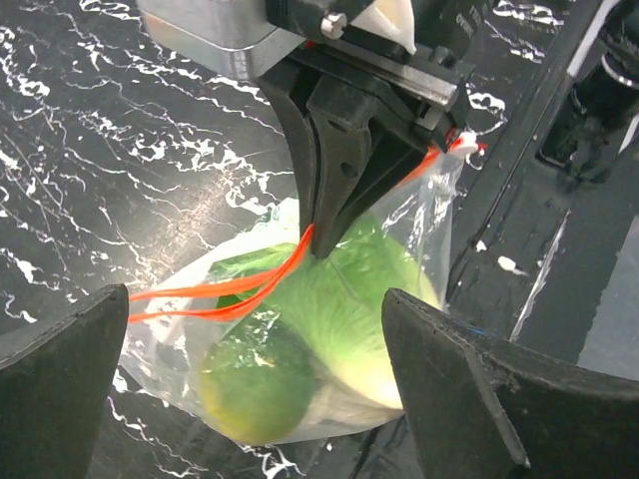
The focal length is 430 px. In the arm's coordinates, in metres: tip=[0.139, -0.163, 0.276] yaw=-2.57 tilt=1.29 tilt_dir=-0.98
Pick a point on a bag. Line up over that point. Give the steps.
Bag: pixel (254, 346)
Where the gripper would land: (265, 344)
Offset right in the image ≈ -0.007 m
Offset up in the image ≈ -0.002 m
Image right, in the arm's axes = (cos(yaw), sin(yaw)) = (cos(-2.57), sin(-2.57)) = (-0.841, -0.541)
Image up, in the arm's axes = (-sin(yaw), cos(yaw)) = (0.541, -0.841)
Move = offset right * image right + offset up * image up = -0.007 * (-0.841, -0.541) + (-0.002) * (0.541, -0.841) = (0.005, 0.005) m
Target = tip + move = (0.139, -0.163) + (0.005, 0.005) = (0.144, -0.158) m
Distance to move = sqrt(0.005^2 + 0.005^2) = 0.007 m
Lined up already (within 0.02 m)? 0.007 < 0.02, so yes
